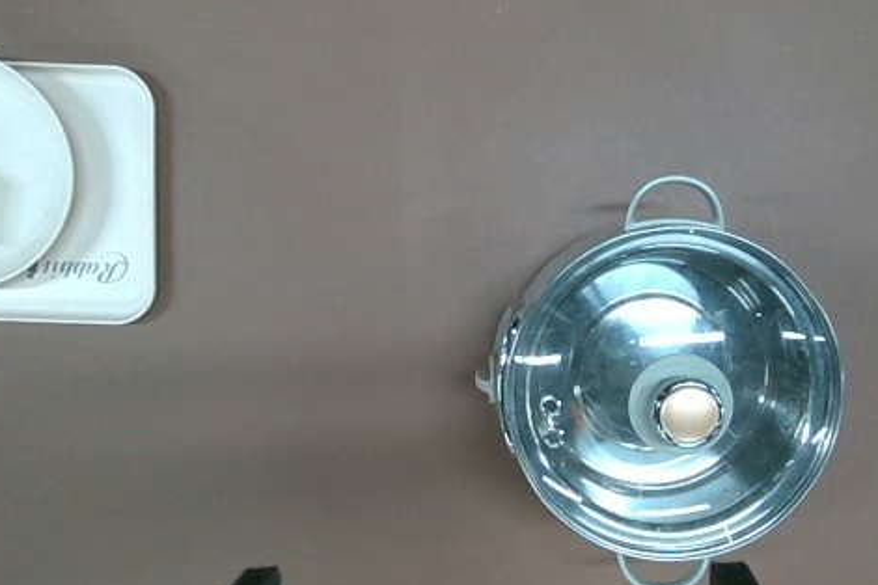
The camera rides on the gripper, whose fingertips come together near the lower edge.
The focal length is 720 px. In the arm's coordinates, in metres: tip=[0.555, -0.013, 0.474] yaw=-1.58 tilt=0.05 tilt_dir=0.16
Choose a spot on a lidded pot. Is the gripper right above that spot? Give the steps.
Lidded pot: pixel (675, 403)
Spot straight below the gripper: (529, 363)
Error right in the picture: about 0.093 m
Error up in the picture: about -0.019 m
Picture right, in the arm's axes = (cos(yaw), sin(yaw)) = (cos(-1.58), sin(-1.58)) = (-0.009, -1.000)
Picture up, in the arm's axes = (-sin(yaw), cos(yaw)) = (1.000, -0.009)
Move = error right * picture right + error up * picture up = 0.093 * (-0.009, -1.000) + (-0.019) * (1.000, -0.009) = (-0.020, -0.093) m
New position = tip + move = (0.555, -0.013) + (-0.020, -0.093) = (0.535, -0.106) m
Length of the move = sqrt((-0.020)^2 + (-0.093)^2) = 0.095 m
Lined up (within 0.02 m)? 0.095 >= 0.02, so no
